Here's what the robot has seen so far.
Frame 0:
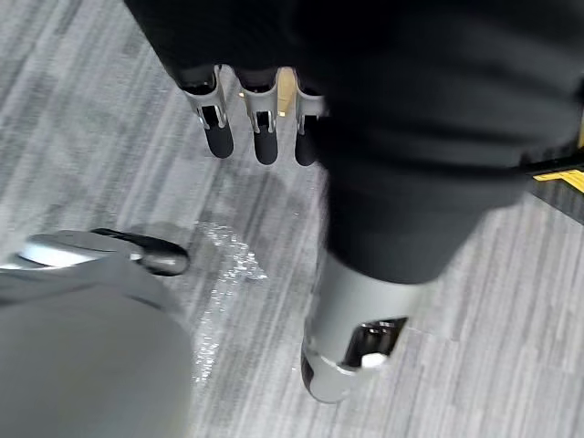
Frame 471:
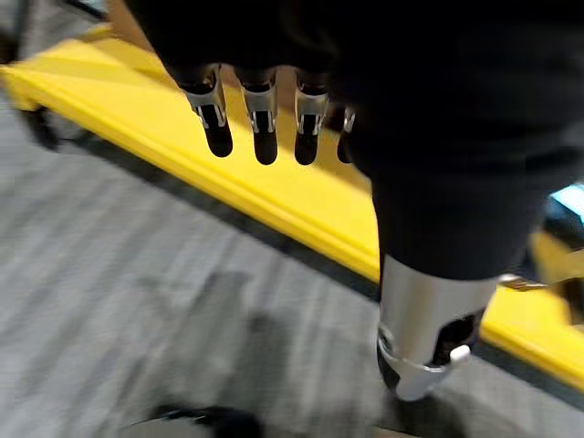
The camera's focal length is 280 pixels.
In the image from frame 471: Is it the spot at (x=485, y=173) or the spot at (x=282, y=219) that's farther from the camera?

the spot at (x=282, y=219)

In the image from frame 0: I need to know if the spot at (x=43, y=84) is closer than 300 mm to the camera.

no

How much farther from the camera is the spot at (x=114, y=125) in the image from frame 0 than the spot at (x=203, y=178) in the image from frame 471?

90 mm

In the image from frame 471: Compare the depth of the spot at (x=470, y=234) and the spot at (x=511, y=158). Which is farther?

the spot at (x=470, y=234)

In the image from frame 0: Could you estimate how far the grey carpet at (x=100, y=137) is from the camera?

approx. 562 mm

